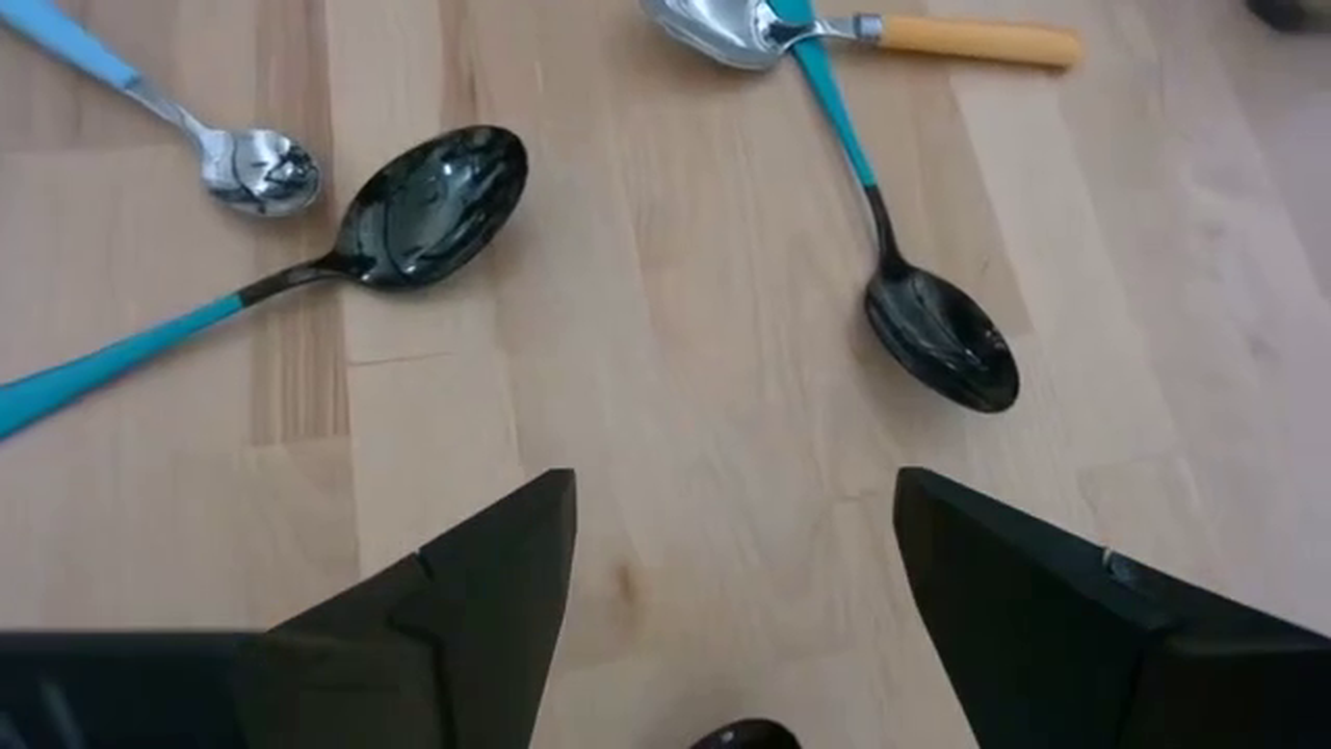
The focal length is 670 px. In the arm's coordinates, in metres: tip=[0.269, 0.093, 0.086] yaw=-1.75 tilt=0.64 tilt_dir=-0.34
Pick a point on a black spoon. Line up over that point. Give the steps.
Black spoon: pixel (431, 207)
Going straight down, the gripper lands at: (666, 524)
Offset right in the image ~ -0.072 m
Offset up in the image ~ 0.089 m
Image right, in the arm's axes = (cos(yaw), sin(yaw)) = (cos(-1.75), sin(-1.75)) = (-0.178, -0.984)
Image up, in the arm's axes = (-sin(yaw), cos(yaw)) = (0.984, -0.178)
Move = offset right * image right + offset up * image up = -0.072 * (-0.178, -0.984) + 0.089 * (0.984, -0.178) = (0.100, 0.055) m
Target = tip + move = (0.269, 0.093) + (0.100, 0.055) = (0.369, 0.148) m
Length of the move = sqrt(0.100**2 + 0.055**2) = 0.114 m
Already lined up (within 0.02 m)? 0.114 >= 0.02, so no
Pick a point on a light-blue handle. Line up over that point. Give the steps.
Light-blue handle: pixel (48, 388)
Going straight down, the gripper lands at: (666, 524)
Offset right in the image ~ -0.170 m
Offset up in the image ~ 0.033 m
Image right, in the arm's axes = (cos(yaw), sin(yaw)) = (cos(-1.75), sin(-1.75)) = (-0.178, -0.984)
Image up, in the arm's axes = (-sin(yaw), cos(yaw)) = (0.984, -0.178)
Move = offset right * image right + offset up * image up = -0.170 * (-0.178, -0.984) + 0.033 * (0.984, -0.178) = (0.063, 0.161) m
Target = tip + move = (0.269, 0.093) + (0.063, 0.161) = (0.332, 0.254) m
Length of the move = sqrt(0.063**2 + 0.161**2) = 0.173 m
Already lined up (within 0.02 m)? 0.173 >= 0.02, so no
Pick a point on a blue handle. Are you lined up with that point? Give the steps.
Blue handle: pixel (820, 73)
Going straight down, the gripper lands at: (666, 524)
Offset right in the image ~ 0.059 m
Offset up in the image ~ 0.169 m
Image right, in the arm's axes = (cos(yaw), sin(yaw)) = (cos(-1.75), sin(-1.75)) = (-0.178, -0.984)
Image up, in the arm's axes = (-sin(yaw), cos(yaw)) = (0.984, -0.178)
Move = offset right * image right + offset up * image up = 0.059 * (-0.178, -0.984) + 0.169 * (0.984, -0.178) = (0.156, -0.088) m
Target = tip + move = (0.269, 0.093) + (0.156, -0.088) = (0.425, 0.005) m
Length of the move = sqrt(0.156**2 + (-0.088)**2) = 0.179 m
Lined up (within 0.02 m)? 0.179 >= 0.02, so no
